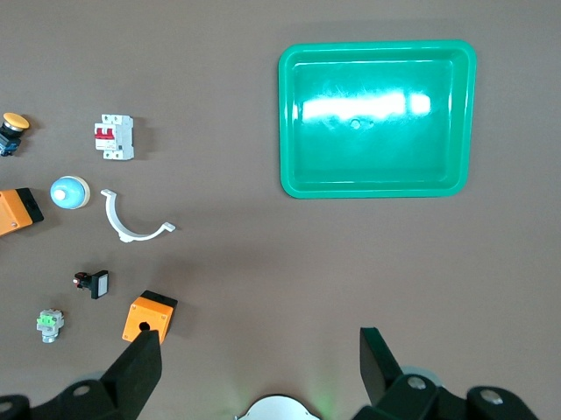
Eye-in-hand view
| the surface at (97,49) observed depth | 60.9 cm |
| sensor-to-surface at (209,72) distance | 60.8 cm |
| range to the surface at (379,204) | 64.0 cm |
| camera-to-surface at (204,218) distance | 66.1 cm |
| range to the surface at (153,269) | 68.7 cm |
